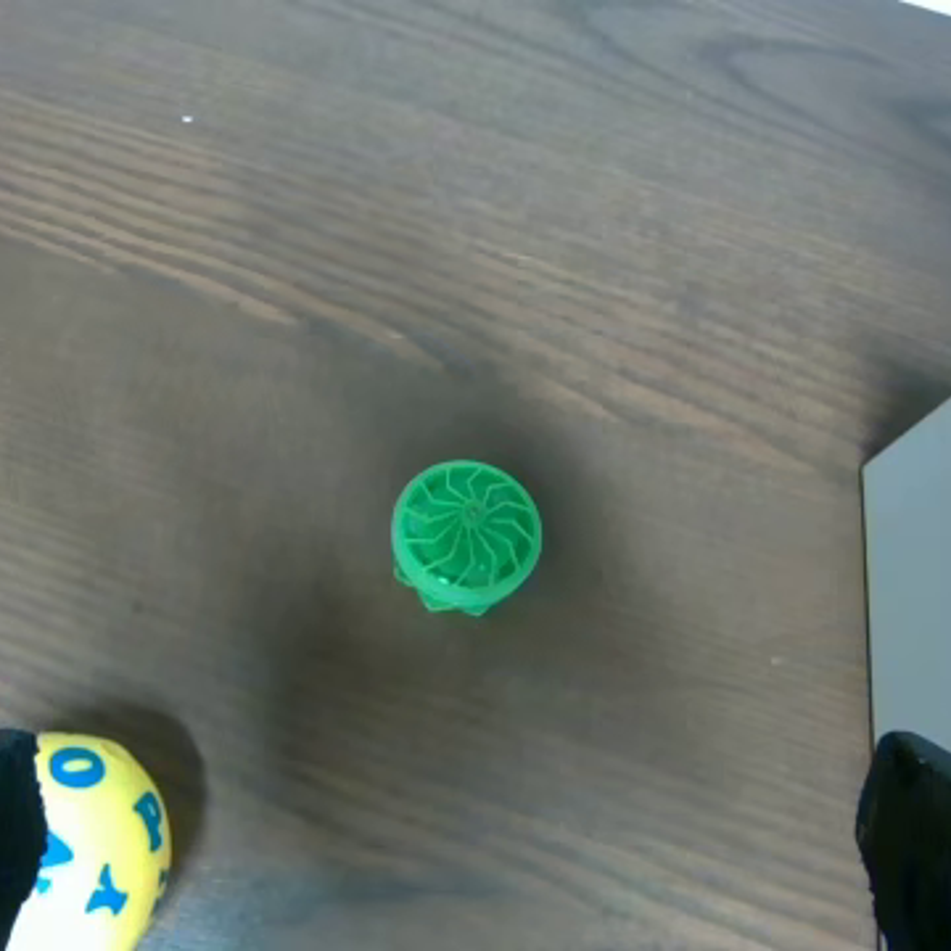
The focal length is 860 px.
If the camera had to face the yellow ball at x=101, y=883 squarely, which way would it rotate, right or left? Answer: Left
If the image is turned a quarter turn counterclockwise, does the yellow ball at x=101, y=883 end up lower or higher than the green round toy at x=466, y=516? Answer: Lower
